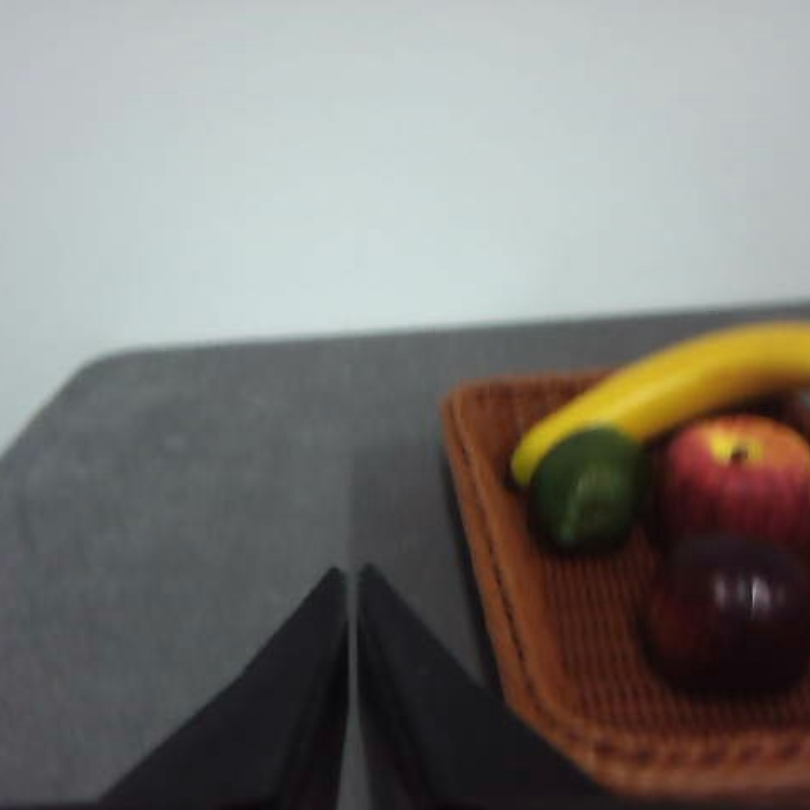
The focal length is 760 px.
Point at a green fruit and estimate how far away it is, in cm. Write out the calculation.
Pixel: (589, 485)
Edge pixels: (589, 429), (589, 552)
Span in the image = 552 − 429 = 123 px
Physical span ≈ 6.3 cm
Distance from the camera = focal length × physical span / span in the image = 760 × 6.3 / 123 = 38.9 cm
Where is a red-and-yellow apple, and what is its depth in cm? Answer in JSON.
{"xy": [739, 471], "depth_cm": 34.2}
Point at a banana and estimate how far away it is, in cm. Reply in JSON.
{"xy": [718, 370], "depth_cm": 41.9}
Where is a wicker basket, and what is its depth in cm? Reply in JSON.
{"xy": [561, 616], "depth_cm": 35.7}
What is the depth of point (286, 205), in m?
0.691
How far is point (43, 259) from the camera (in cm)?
70.9
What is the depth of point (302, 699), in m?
0.083
